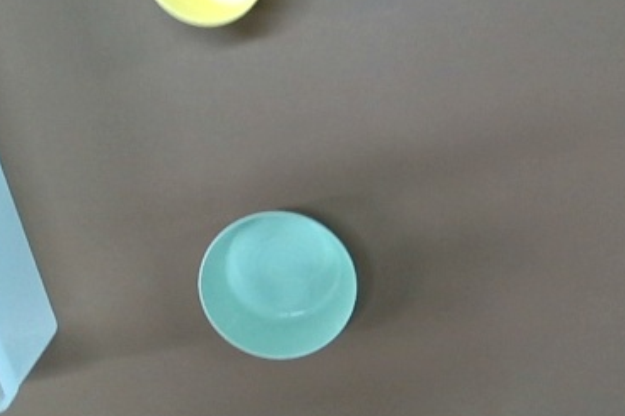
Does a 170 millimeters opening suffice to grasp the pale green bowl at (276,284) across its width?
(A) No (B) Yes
B
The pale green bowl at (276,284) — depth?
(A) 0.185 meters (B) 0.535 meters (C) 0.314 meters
B
